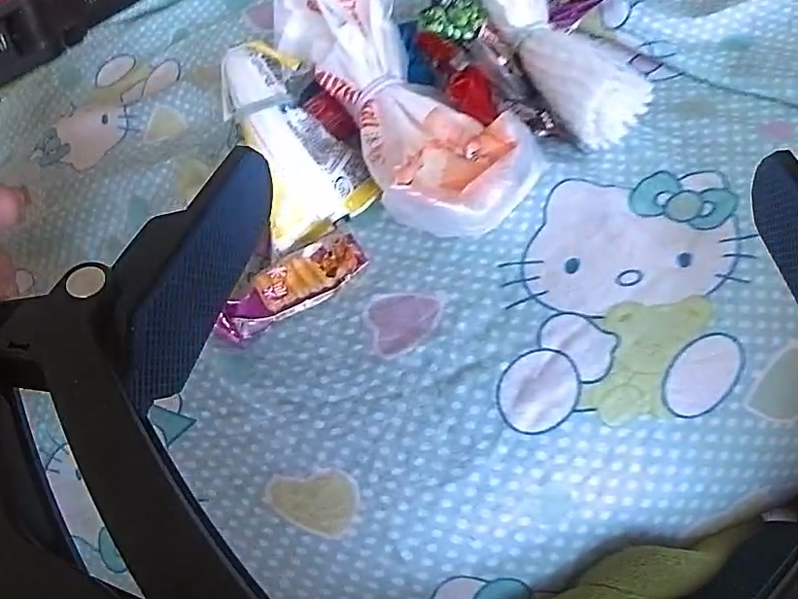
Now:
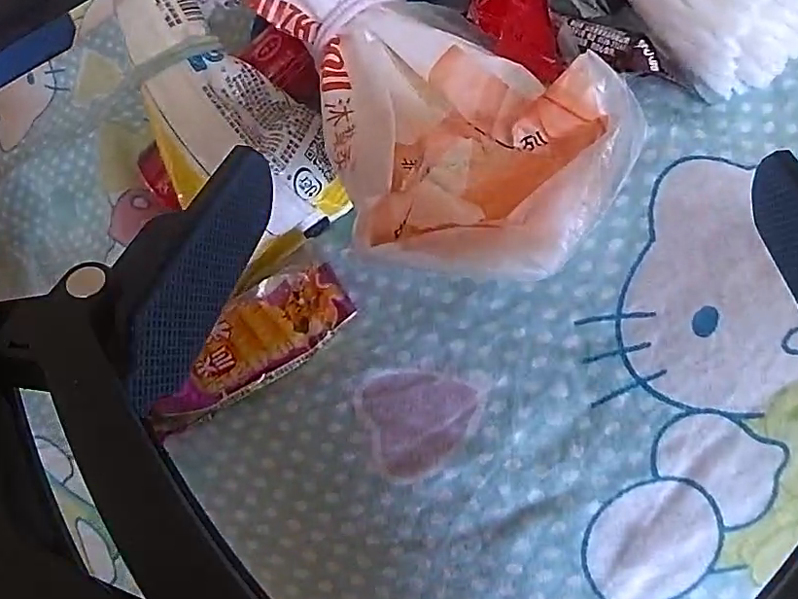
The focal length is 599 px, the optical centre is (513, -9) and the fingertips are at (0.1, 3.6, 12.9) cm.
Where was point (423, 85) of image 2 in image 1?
[420, 125]
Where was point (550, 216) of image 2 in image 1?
[483, 194]
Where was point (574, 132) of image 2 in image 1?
[498, 149]
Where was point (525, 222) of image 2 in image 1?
[469, 196]
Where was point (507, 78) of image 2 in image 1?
[466, 124]
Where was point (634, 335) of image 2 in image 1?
[531, 272]
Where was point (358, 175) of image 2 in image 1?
[384, 169]
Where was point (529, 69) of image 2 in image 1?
[478, 120]
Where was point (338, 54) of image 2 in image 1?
[372, 108]
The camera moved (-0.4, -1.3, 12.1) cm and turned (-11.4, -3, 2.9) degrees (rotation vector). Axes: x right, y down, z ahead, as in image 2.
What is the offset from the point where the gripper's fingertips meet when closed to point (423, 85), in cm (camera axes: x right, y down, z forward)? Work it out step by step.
Same point in image 1: (420, 125)
Lens distortion: small
With the camera's turn undone = (420, 125) rotated by (11.4, 3, -2.9) degrees = (458, 7)
Disparity in y = 7 − 85 = -78 px
Pixels from centre = 7 − (-9) = 16 px
Depth = (focal length × move down − pixels from centre × move ahead) ÷ disparity = (599 × (-1.3) − 16 × 12.1) ÷ (-78) = (-778.7 − 193.6) ÷ (-78) = -972.3 ÷ (-78) = 12.5 cm
Right of the camera = (x − centre x) × depth ÷ focal length = (423 − 513) × 12.5 ÷ 599 = -1.9 cm
Down from the camera = (y − centre y) × depth ÷ focal length = (85 − (-9)) × 12.5 ÷ 599 = 2.0 cm
From the fingertips = (right, down, depth) − fingertips = (-1.9, 2.0, 12.5) − (0.1, 3.6, 12.9) = (-2.0, -1.6, -0.4) cm
Between the fingers? maybe
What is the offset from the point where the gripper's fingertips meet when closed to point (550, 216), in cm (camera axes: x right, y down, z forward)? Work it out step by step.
Same point in image 1: (483, 194)
Lens distortion: small
With the camera's turn undone = (483, 194) rotated by (11.4, 3, -2.9) degrees = (522, 68)
Disparity in y = 68 − 216 = -148 px
Pixels from centre = 68 − (-9) = 77 px
Depth = (focal length × move down − pixels from centre × move ahead) ÷ disparity = (599 × (-1.3) − 77 × 12.1) ÷ (-148) = (-778.7 − 931.7) ÷ (-148) = -1710.4 ÷ (-148) = 11.6 cm
Right of the camera ≈ 0.8 cm
Down from the camera ≈ 4.6 cm
From the fingertips = (right, down, depth) − fingertips = (0.8, 4.6, 11.6) − (0.1, 3.6, 12.9) = (0.7, 1.0, -1.3) cm
Between the fingers? yes
